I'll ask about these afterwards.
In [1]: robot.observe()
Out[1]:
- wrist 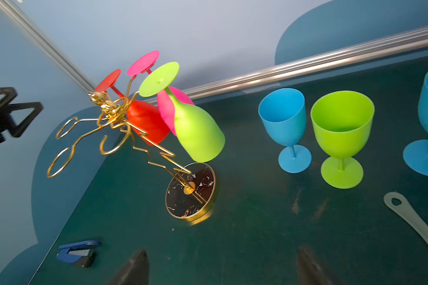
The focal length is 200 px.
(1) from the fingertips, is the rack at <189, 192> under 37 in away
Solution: yes
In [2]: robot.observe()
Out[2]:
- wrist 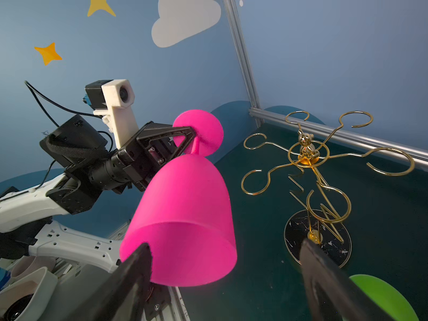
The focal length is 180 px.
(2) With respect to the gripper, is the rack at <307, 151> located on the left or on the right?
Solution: right
